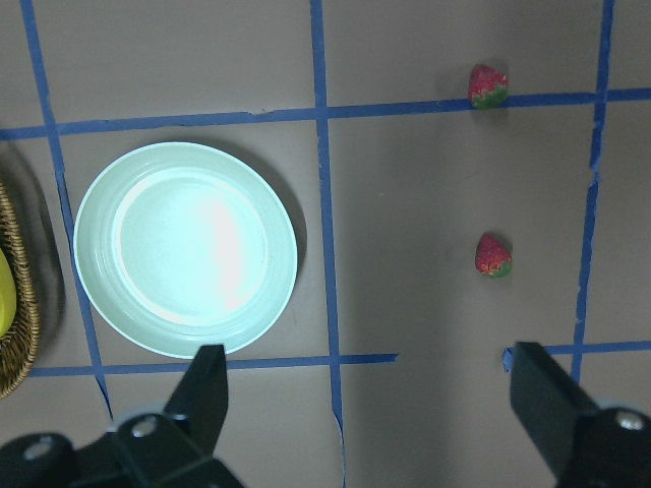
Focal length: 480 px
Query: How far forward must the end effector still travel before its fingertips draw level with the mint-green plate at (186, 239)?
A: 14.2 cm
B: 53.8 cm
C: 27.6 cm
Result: C
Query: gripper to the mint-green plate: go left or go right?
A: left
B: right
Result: A
